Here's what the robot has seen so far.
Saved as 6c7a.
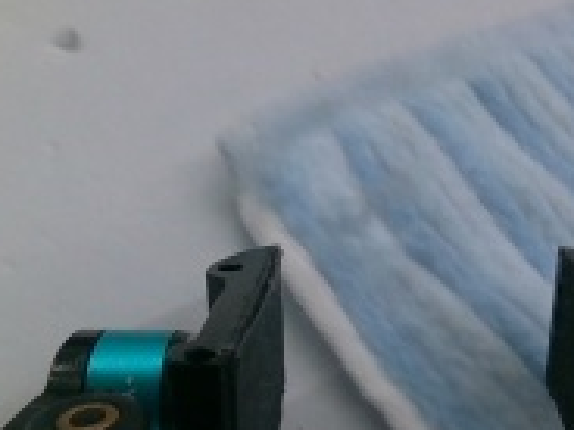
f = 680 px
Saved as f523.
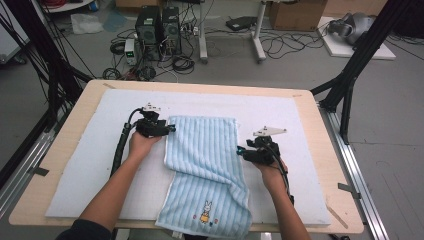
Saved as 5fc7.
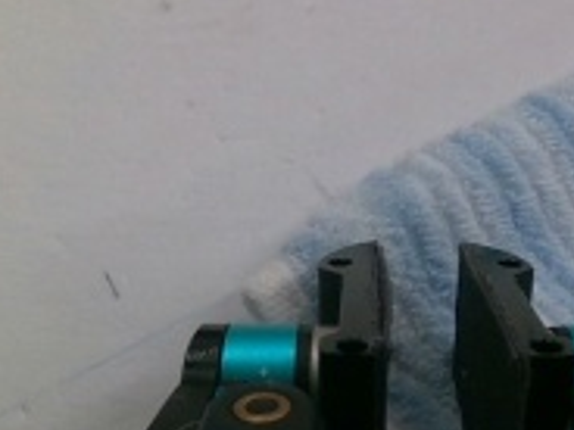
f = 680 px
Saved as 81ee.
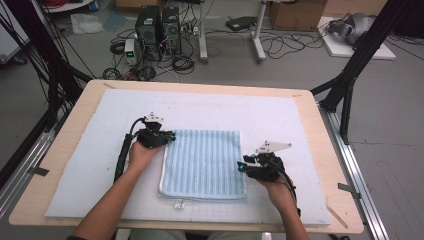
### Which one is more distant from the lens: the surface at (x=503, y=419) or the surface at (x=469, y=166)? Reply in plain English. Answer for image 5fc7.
Depth comparison of the surface at (x=503, y=419) and the surface at (x=469, y=166): the farther is the surface at (x=469, y=166).

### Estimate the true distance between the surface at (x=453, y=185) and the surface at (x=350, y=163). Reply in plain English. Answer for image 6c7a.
The estimated distance from the surface at (x=350, y=163) to the surface at (x=453, y=185) is 22 millimeters.

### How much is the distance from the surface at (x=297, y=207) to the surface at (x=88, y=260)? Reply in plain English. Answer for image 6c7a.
A string stretched from the surface at (x=297, y=207) to the surface at (x=88, y=260) would measure 39 millimeters.

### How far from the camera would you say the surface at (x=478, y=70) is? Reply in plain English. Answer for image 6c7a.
The surface at (x=478, y=70) sits 159 millimeters from the camera.

